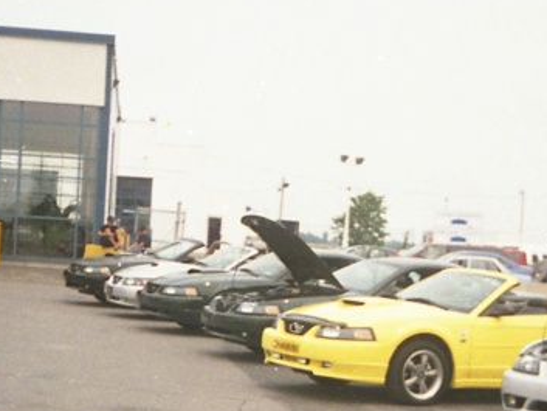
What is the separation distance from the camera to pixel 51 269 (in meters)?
36.9

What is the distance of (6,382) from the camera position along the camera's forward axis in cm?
1195

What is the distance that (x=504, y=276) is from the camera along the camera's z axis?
13209 millimetres

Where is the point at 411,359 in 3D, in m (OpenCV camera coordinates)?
(1.40, 1.55, 12.37)

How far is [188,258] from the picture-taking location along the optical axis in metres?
25.8

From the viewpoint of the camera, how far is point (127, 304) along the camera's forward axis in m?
22.2

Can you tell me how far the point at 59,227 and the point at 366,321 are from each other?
26.9 m

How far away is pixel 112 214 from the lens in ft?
162

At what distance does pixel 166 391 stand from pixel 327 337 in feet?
5.59

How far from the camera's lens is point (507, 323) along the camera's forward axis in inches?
505

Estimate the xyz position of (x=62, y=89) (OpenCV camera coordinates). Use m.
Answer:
(-6.23, -3.41, 37.22)

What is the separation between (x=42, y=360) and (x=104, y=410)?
358cm

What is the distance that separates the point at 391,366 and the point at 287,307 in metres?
3.13

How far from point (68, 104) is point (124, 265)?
44.7ft

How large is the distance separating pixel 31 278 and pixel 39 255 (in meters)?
4.23

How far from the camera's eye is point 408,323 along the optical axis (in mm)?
12390

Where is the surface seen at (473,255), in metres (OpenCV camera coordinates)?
(5.68, 1.41, 34.98)

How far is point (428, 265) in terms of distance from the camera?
15545 millimetres
